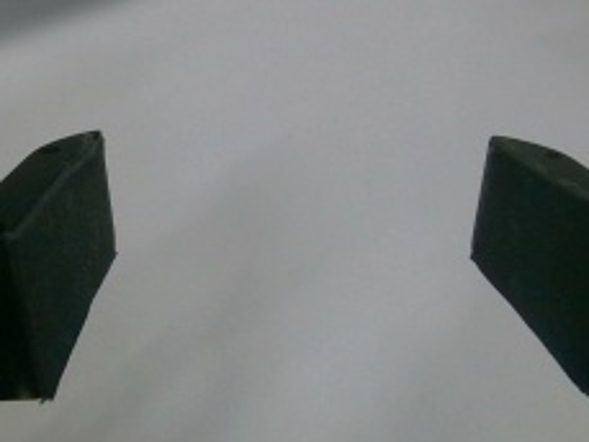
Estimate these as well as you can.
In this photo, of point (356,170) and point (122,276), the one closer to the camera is point (122,276).
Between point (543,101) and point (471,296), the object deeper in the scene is point (543,101).
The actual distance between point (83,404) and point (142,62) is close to 12.2cm.
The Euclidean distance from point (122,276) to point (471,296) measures 11.7cm.
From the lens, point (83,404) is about 14.2cm away.
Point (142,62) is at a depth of 20.2cm.
